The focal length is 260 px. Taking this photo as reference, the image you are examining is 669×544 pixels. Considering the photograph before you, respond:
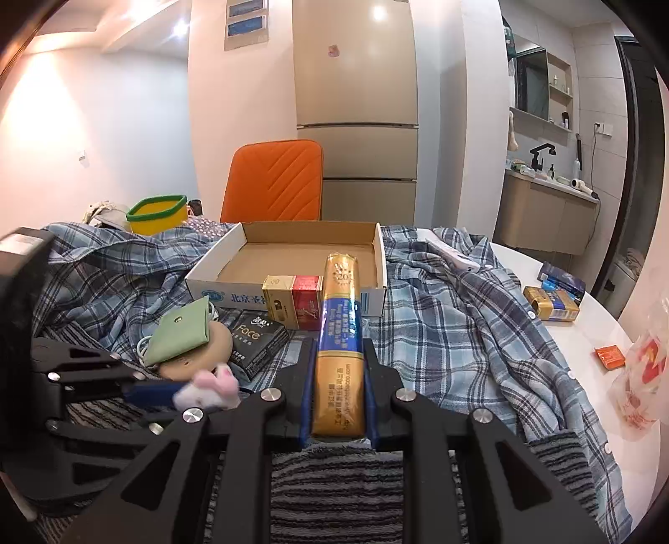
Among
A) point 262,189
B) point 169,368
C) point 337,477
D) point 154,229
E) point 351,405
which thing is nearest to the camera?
point 351,405

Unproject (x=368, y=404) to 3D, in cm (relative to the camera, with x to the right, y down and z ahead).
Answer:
(1.2, 4.2, 8.0)

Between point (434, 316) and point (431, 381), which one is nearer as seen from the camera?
point (431, 381)

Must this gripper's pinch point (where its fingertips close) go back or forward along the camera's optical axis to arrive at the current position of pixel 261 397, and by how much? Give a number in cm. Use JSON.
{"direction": "back", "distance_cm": 5.5}

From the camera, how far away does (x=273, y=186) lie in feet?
2.304

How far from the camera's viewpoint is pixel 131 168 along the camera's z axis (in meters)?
1.989

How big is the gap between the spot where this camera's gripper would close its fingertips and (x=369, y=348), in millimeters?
28

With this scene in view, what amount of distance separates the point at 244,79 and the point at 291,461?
1.873m

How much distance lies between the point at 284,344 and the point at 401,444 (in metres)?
0.193

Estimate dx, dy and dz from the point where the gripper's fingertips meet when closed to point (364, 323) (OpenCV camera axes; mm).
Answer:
(32, 10, 141)

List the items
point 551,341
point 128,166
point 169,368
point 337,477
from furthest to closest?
1. point 128,166
2. point 551,341
3. point 169,368
4. point 337,477

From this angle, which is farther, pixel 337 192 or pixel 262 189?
pixel 337 192

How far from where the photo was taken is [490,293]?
0.853 feet

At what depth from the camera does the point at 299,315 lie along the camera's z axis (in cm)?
25.3

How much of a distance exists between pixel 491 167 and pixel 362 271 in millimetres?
1113

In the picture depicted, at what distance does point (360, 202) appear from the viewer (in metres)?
1.119

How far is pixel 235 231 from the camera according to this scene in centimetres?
40.9

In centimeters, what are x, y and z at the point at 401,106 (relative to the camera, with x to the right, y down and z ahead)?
(28.0, -71.9, 86.7)

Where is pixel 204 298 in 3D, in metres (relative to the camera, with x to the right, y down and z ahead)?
(-0.148, 0.021, 0.268)

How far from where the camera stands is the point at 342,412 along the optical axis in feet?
0.269

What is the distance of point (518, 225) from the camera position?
1116 mm

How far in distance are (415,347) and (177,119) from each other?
368.3 centimetres

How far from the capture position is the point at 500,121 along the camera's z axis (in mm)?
864

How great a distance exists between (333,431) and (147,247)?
0.382 meters

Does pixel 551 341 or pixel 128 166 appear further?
pixel 128 166

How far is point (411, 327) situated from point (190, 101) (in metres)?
2.019

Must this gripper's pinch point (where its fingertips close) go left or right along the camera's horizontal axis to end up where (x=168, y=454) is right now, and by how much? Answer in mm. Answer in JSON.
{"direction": "left", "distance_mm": 47}
